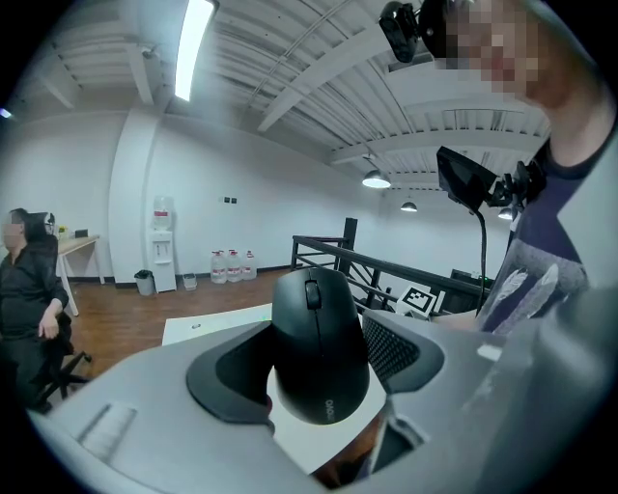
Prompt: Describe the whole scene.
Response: A gripper is in the foreground of a white-walled room with a wooden-looking floor and an exposed beam ceiling. One person stands close by on the right, and another sits in a chair on the left. A water dispenser, several large bottles and a dark railing are in the background.

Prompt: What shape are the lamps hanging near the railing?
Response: They are round and dome-like.

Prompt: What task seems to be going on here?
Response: Gripping a computer mouse

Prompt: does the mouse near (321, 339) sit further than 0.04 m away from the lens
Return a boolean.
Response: true

